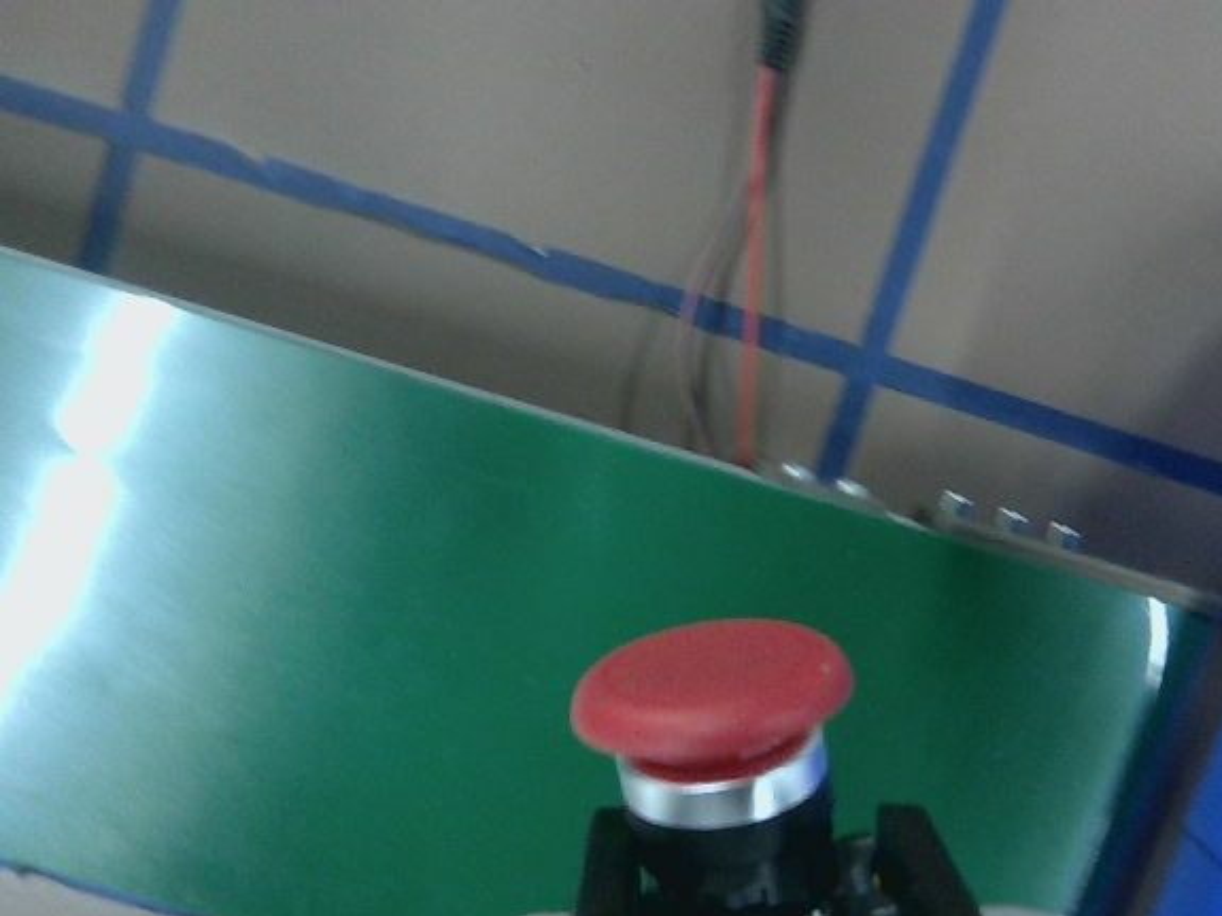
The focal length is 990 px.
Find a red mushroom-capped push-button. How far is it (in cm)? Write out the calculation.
Position in the image: (702, 702)
Opposite edges: (572, 719), (850, 684)
Size in pixels = sqrt((850 - 572)^2 + (719 - 684)^2) = 280 px
Actual size ≈ 4.3 cm
Distance from the camera = focal length * actual size / size in pixels = 990 * 4.3 / 280 = 15.2 cm
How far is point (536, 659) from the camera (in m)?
0.25
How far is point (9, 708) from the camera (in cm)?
24.6
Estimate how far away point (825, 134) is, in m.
0.30
